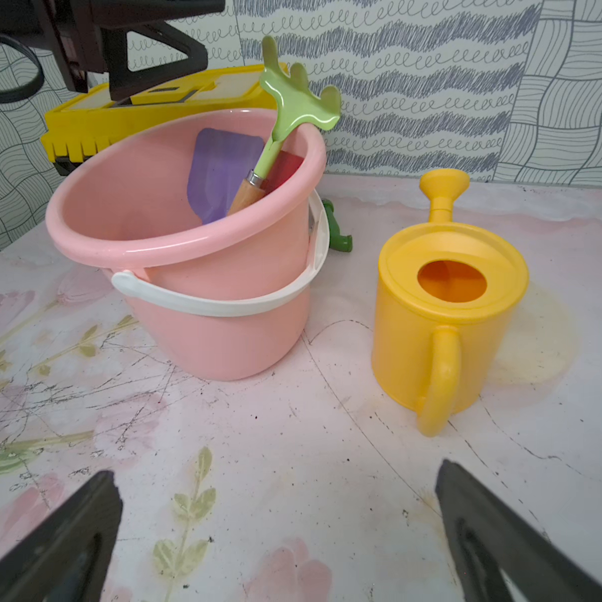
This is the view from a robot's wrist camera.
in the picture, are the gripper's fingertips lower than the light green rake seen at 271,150 Yes.
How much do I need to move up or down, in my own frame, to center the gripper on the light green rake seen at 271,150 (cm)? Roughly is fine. Up: 6 centimetres.
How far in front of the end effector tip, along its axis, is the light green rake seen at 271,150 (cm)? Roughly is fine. Roughly 24 centimetres.
